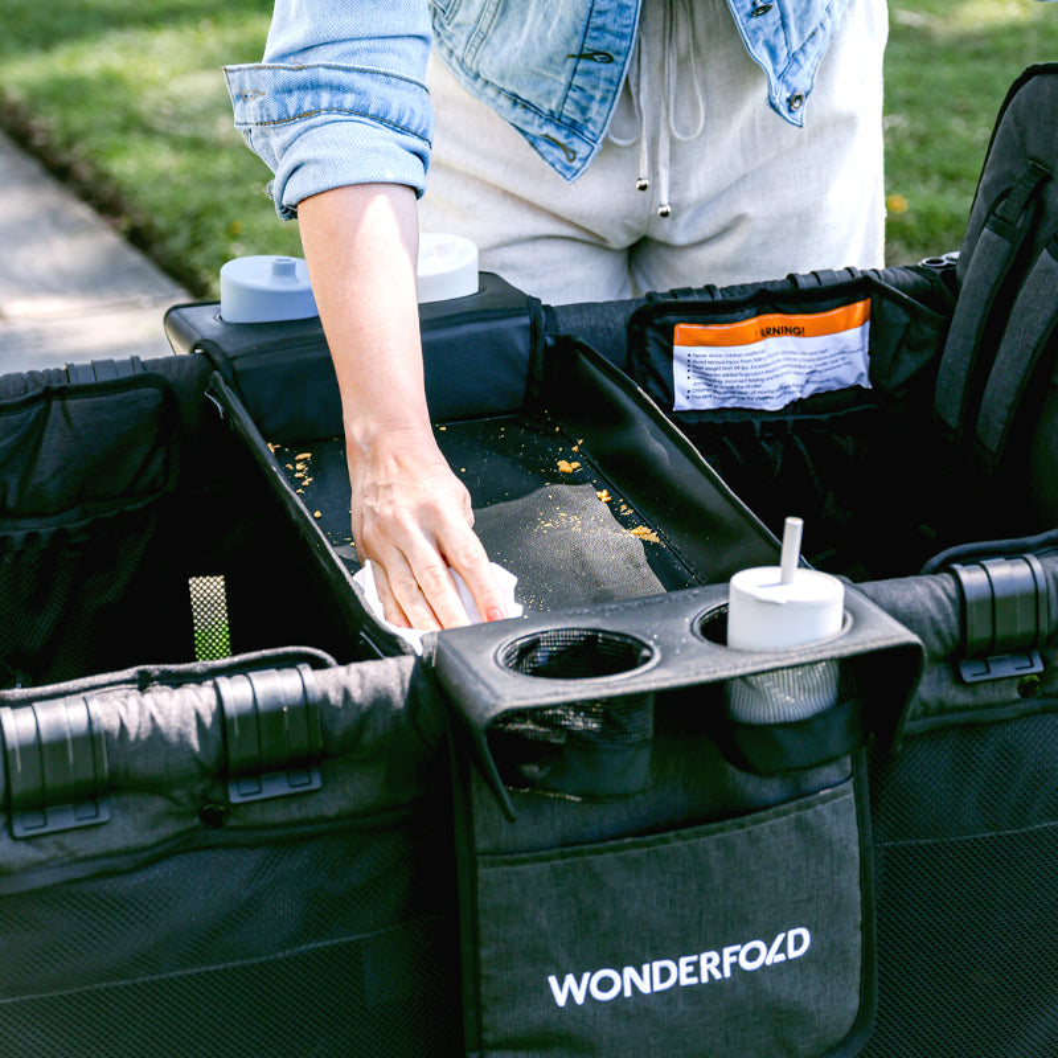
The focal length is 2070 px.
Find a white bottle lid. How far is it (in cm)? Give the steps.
Position in the image: (783, 602)
Endpoints: (728, 630), (835, 577)
Apparent span = √((835 − 728)² + (630 − 577)²) = 119 px
Real span ≈ 7.7 cm
Depth = focal length × real span ÷ apparent span = 2070 × 7.7 ÷ 119 = 133.9 cm
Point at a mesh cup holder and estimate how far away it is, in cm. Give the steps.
Position in the image: (579, 724)
Endpoints: (569, 795), (585, 628)
Apparent span = √((585 − 569)² + (795 − 628)²) = 168 px
Real span ≈ 10.9 cm
Depth = focal length × real span ÷ apparent span = 2070 × 10.9 ÷ 168 = 134.3 cm
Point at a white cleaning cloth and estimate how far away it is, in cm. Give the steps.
Position in the image: (463, 597)
Endpoints: (368, 602), (513, 597)
Apparent span = √((513 − 368)² + (602 − 597)²) = 145 px
Real span ≈ 11.6 cm
Depth = focal length × real span ÷ apparent span = 2070 × 11.6 ÷ 145 = 165.6 cm
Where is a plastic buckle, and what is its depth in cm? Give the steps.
Position in the image: (271, 733)
Endpoints: (270, 669), (271, 796)
Apparent span = √((271 − 270)² + (796 − 669)²) = 127 px
Real span ≈ 8.5 cm
Depth = focal length × real span ÷ apparent span = 2070 × 8.5 ÷ 127 = 138.5 cm
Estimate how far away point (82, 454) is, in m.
1.823
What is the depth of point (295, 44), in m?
1.749
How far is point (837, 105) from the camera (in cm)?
210.4
